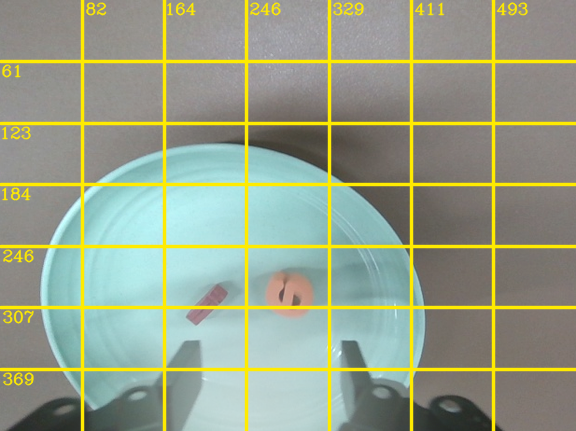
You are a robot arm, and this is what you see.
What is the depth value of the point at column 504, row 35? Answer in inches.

6.2

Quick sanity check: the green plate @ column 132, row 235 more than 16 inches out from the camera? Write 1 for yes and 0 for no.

0

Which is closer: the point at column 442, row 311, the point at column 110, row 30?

point at column 110, row 30

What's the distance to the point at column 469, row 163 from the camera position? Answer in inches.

6.9

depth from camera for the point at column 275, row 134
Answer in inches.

6.9

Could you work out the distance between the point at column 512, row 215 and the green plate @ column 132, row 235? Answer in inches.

7.7

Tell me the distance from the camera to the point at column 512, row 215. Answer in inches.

7.2

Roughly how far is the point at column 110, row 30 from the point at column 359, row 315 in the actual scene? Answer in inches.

7.3

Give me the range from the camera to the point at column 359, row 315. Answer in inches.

7.7

